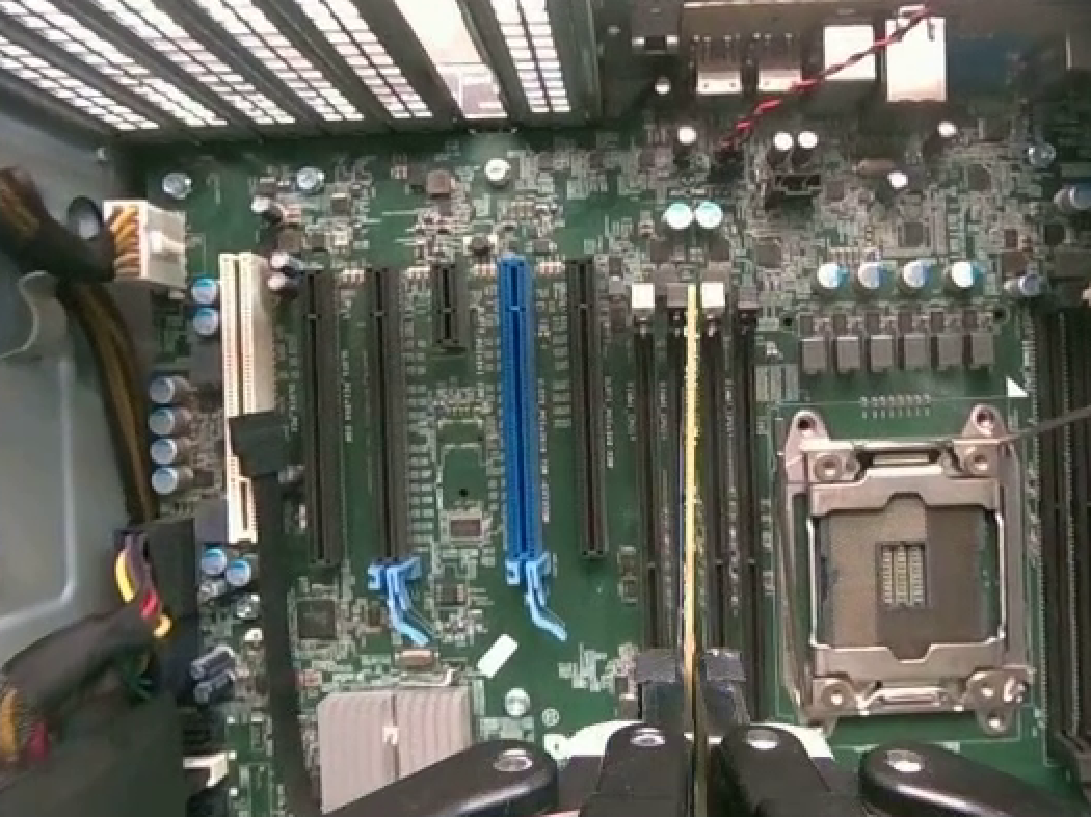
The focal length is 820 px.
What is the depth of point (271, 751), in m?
0.254
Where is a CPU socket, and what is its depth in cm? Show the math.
Position in the image: (902, 551)
Edge pixels: (898, 442), (907, 712)
Apparent span = sqrt((907 - 898)^2 + (712 - 442)^2) = 270 px
Physical span: about 8.3 cm
Distance = focal length * physical span / apparent span = 820 * 8.3 / 270 = 25.2 cm
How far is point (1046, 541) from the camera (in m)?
0.255
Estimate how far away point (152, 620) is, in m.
0.206
